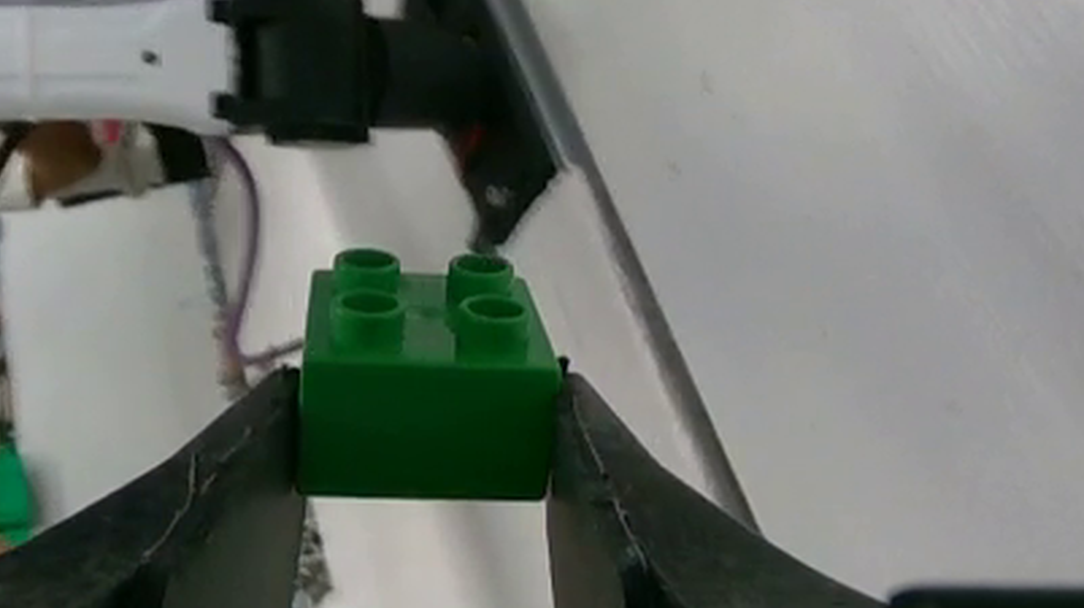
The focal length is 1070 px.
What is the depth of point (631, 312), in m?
0.484
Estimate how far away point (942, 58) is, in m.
0.334
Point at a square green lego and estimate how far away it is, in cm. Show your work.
Location: (428, 374)
Endpoints: (304, 371), (560, 378)
Size in pixels = √((560 − 304)² + (378 − 371)²) = 256 px
Real size ≈ 3.1 cm
Depth = focal length × real size / size in pixels = 1070 × 3.1 / 256 = 13.0 cm
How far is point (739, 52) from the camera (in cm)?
41.8
